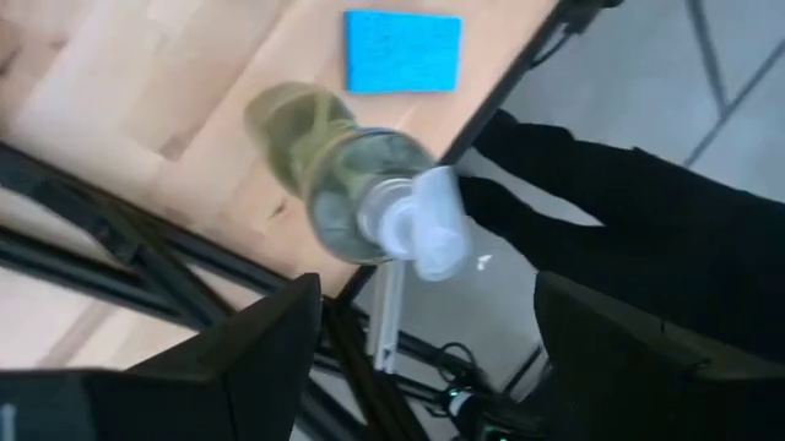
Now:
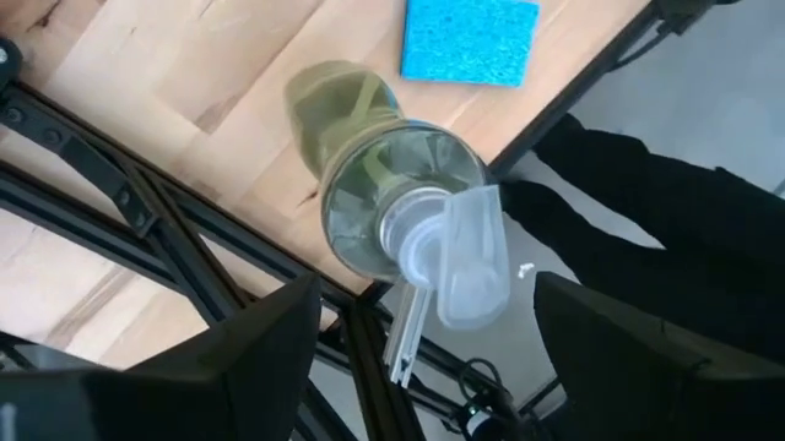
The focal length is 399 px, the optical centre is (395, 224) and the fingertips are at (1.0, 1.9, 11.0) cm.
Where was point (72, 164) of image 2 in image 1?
[45, 205]
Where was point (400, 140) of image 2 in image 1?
[363, 145]
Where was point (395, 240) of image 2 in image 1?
[375, 224]
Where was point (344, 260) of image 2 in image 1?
[332, 251]
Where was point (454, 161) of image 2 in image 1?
[410, 155]
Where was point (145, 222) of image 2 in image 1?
[127, 251]
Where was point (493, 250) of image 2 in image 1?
[452, 216]
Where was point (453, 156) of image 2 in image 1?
[409, 152]
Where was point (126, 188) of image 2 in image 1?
[103, 220]
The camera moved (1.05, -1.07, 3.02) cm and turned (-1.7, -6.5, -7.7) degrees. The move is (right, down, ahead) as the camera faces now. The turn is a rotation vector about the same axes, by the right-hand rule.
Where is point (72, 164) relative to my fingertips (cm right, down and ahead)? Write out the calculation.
In image 1: (45, 205)
Lens distortion: small
Without the rotation = (45, 205) rotated by (1.7, 6.5, 7.7) degrees = (123, 155)
Parallax in x = 123 - 72 = 51 px
Pixels from centre = 123 - 395 = -272 px
Depth = (focal length * move right - pixels from centre * move ahead) / parallax = (399 * 1.05 - (-272) * 3.02) / 51 = (418.95 - (-821.44)) / 51 = 1240.39 / 51 = 24.3 cm
Right of the camera: about -20.0 cm
Down from the camera: about -3.7 cm
Offset = (right, down, depth) - fingertips = (-20.0, -3.7, 24.3) - (1.0, 1.9, 11.0) = (-21.0, -5.6, 13.3) cm
Between the fingers? no
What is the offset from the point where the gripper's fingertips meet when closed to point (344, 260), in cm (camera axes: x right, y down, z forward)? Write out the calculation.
In image 1: (332, 251)
Lens distortion: small
Without the rotation = (332, 251) rotated by (1.7, 6.5, 7.7) degrees = (375, 233)
Parallax in x = 375 - 344 = 31 px
Pixels from centre = 375 - 395 = -20 px
Depth = (focal length * move right - pixels from centre * move ahead) / parallax = (399 * 1.05 - (-20) * 3.02) / 31 = (418.95 - (-60.4)) / 31 = 479.35 / 31 = 15.5 cm
Right of the camera = (x - centre x) * depth / focal length = (344 - 395) * 15.5 / 399 = -2.0 cm
Down from the camera = (y - centre y) * depth / focal length = (260 - 224) * 15.5 / 399 = 1.4 cm
Offset = (right, down, depth) - fingertips = (-2.0, 1.4, 15.5) - (1.0, 1.9, 11.0) = (-3.0, -0.5, 4.5) cm
Between the fingers? no
